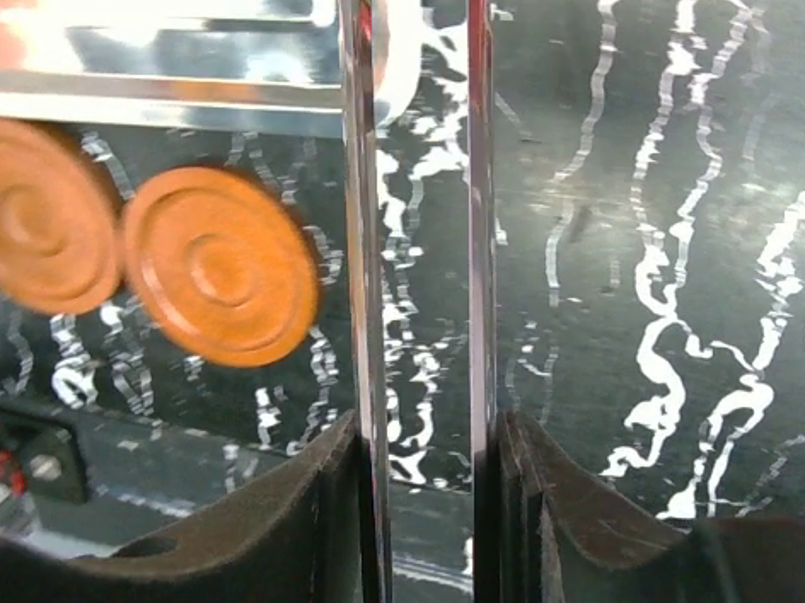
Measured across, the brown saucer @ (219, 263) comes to 10.8 centimeters.
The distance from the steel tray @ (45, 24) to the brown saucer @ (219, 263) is 13.3 centimeters.
